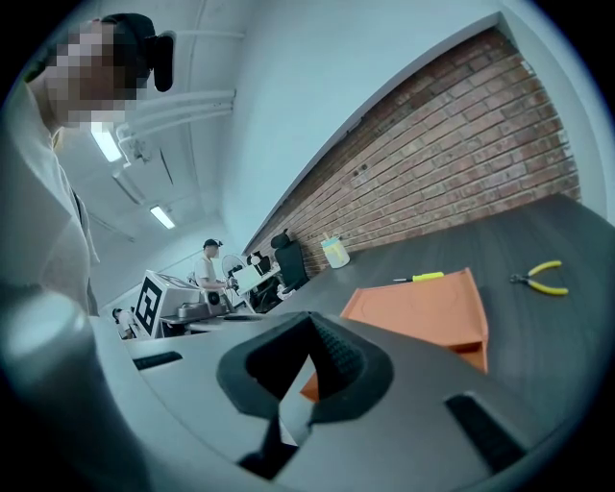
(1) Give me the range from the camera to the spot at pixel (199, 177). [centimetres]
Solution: approx. 241.0 centimetres
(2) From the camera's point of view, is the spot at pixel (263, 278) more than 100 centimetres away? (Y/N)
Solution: Y
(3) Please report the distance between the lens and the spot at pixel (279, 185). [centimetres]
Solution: approx. 126.2 centimetres
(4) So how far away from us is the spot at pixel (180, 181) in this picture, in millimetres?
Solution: approx. 2189 millimetres
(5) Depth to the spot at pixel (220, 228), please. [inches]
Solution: approx. 164.7 inches
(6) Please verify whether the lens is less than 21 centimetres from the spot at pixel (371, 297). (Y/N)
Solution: N
